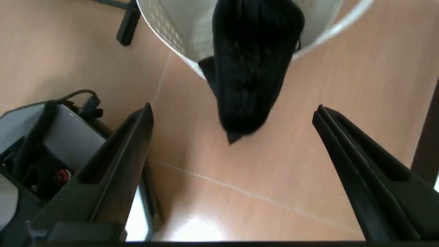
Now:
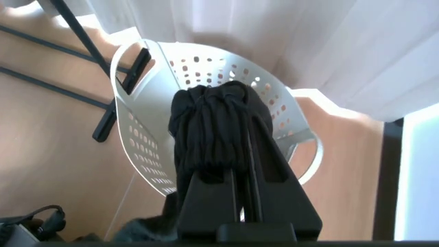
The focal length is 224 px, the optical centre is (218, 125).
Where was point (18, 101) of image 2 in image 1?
[41, 12]
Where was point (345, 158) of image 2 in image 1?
[403, 40]
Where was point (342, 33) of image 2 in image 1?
out of view
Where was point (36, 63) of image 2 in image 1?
out of view
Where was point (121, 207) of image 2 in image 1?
[155, 106]
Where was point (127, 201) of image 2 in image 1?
[160, 100]
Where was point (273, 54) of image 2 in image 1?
out of view
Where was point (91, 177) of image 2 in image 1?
[123, 80]
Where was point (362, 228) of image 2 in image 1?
[417, 117]
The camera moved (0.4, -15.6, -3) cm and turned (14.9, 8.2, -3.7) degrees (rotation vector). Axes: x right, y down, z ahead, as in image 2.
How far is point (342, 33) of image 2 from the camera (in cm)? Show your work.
In image 1: out of view, so can't triangulate
Depth by eye ≈ 56.5 cm
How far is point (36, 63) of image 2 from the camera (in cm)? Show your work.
In image 1: out of view, so can't triangulate
Depth by eye ≈ 85.4 cm
